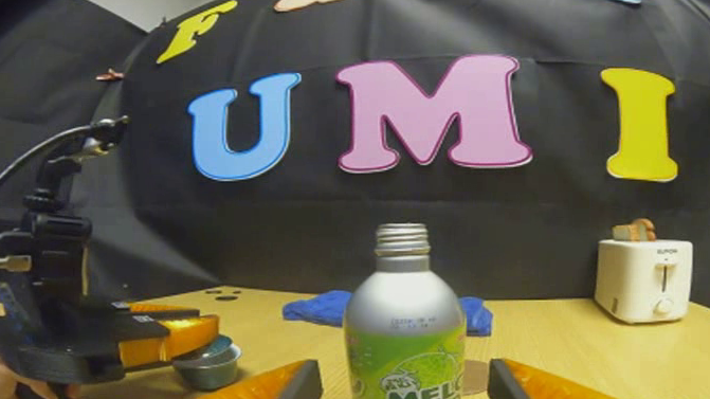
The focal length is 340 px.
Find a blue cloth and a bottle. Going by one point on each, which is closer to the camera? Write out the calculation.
Blue cloth: at (321, 309), depth ≈ 57.5 cm
Bottle: at (405, 314), depth ≈ 16.5 cm
Comparison: 16.5 < 57.5
Closer to the camera: bottle
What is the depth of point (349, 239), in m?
0.713
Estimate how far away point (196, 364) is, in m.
0.249
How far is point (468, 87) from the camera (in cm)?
59.1
